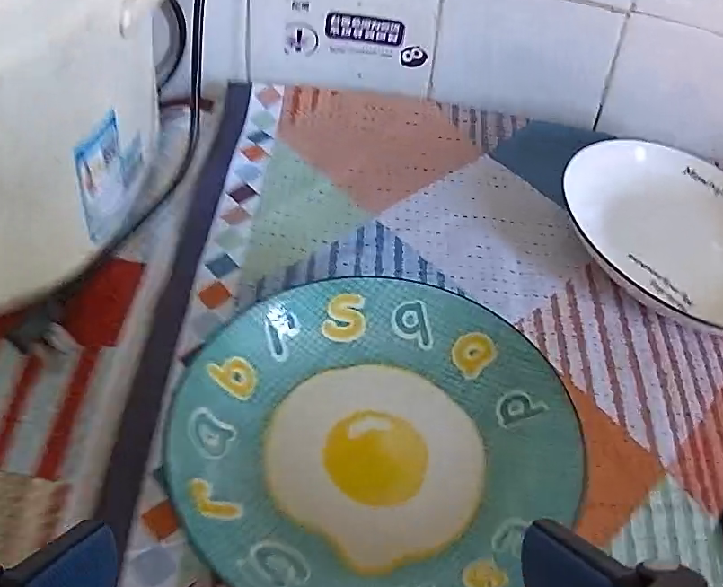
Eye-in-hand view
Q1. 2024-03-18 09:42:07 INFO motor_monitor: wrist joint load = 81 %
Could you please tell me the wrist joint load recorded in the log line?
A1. 81 %

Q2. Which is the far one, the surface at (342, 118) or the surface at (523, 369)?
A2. The surface at (342, 118) is deeper.

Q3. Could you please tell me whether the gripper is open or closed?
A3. It is open.

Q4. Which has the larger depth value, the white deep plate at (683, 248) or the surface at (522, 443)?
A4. The white deep plate at (683, 248) is farther.

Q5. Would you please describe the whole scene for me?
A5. A green plate with a fried egg design and letters around its rim sits on a colourful patchwork-patterned cloth. A white dish with dark lettering is at the right, and a pale, rounded appliance-like object with a blue label and a dark cord is at the left. White tiles line the wall behind, and two dark gripper fingers show at the bottom edge.

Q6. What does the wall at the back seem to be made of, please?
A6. The wall seems to be covered with white, glossy ceramic tiles.

